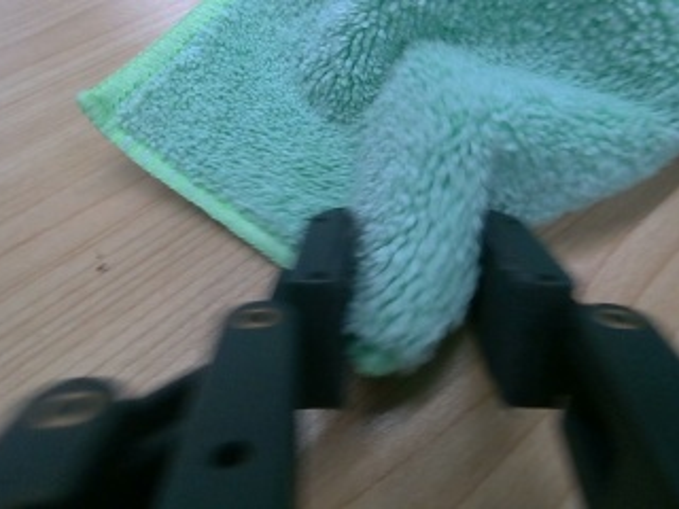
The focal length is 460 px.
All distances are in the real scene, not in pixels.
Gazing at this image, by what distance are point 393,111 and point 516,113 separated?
0.026 m

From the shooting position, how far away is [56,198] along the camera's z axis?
0.436ft

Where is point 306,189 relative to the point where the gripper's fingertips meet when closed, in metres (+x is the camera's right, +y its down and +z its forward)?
(-0.028, -0.018, 0.001)

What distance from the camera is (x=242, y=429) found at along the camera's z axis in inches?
2.14

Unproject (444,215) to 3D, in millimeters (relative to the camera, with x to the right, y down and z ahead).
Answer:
(20, -8, 87)

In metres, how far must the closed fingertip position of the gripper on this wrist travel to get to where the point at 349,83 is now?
0.050

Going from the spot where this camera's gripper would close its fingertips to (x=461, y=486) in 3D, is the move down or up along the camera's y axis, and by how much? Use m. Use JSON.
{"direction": "down", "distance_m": 0.046}

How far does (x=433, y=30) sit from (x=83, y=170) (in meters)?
0.103

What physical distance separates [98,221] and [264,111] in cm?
5.3

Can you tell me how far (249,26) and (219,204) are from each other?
0.057 metres

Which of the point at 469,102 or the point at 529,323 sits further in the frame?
the point at 469,102

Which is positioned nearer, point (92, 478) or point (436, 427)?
point (92, 478)

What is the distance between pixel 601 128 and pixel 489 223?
33 mm

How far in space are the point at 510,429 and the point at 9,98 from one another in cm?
17.1

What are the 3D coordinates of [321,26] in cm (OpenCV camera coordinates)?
(-0.5, -6.1, 12.4)

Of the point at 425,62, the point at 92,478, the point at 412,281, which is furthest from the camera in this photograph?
the point at 425,62

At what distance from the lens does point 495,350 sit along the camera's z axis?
0.263 ft

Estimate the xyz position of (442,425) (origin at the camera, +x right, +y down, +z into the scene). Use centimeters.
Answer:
(2.3, 3.7, 9.9)

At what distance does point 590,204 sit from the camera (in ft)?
0.382

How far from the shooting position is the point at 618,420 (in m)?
0.054

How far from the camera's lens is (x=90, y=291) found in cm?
12.0

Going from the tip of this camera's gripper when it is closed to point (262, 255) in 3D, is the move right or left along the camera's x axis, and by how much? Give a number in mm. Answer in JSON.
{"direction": "left", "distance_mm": 38}

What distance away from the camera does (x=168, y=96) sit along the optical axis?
0.124 meters

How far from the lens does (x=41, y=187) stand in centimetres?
13.5

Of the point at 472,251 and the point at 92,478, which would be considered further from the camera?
the point at 472,251

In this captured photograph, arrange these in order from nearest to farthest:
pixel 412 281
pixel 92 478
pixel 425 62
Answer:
pixel 92 478, pixel 412 281, pixel 425 62

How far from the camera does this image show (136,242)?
0.125m
